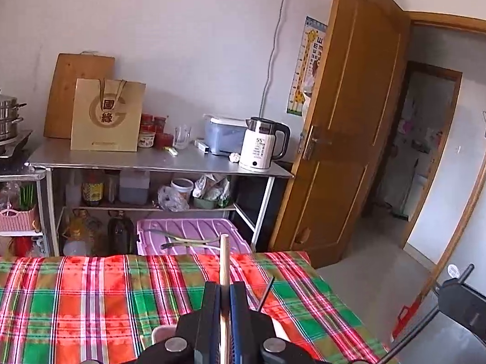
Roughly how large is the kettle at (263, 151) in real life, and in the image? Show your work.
Physical size ≈ 23.5 cm
Edges: (260, 170), (269, 120)
Size in pixels = √((269 − 260)² + (170 − 120)²) = 51 px
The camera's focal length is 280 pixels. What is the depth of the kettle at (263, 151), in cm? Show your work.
Depth = focal length × physical size / size in pixels = 280 × 23.5 / 51 = 129.0 cm
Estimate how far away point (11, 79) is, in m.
0.981
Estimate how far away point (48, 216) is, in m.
1.000
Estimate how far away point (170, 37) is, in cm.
122.6
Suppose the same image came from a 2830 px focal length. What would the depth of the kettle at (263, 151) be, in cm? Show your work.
Depth = focal length × physical size / size in pixels = 2830 × 23.5 / 51 = 1304.0 cm
